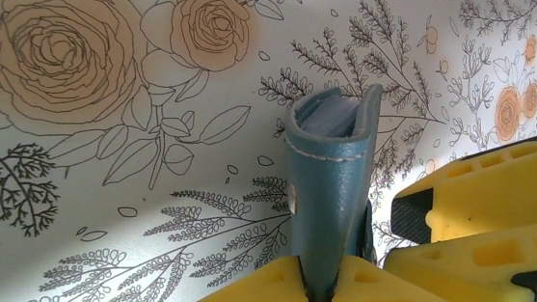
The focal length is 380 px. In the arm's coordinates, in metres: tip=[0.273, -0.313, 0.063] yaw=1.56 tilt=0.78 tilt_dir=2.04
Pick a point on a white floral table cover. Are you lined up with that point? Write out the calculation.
White floral table cover: pixel (164, 31)
Going straight down, the gripper lands at: (227, 229)
Error right in the picture ≈ -0.018 m
Error up in the picture ≈ 0.065 m
Picture right, in the arm's axes = (cos(yaw), sin(yaw)) = (cos(1.56), sin(1.56)) = (0.011, 1.000)
Picture up, in the arm's axes = (-sin(yaw), cos(yaw)) = (-1.000, 0.011)
Move = error right * picture right + error up * picture up = -0.018 * (0.011, 1.000) + 0.065 * (-1.000, 0.011) = (-0.065, -0.017) m
Target = tip + move = (0.273, -0.313) + (-0.065, -0.017) = (0.208, -0.330) m
Distance to move = sqrt((-0.065)^2 + (-0.017)^2) = 0.067 m
Lined up (within 0.02 m)? 0.067 >= 0.02, so no
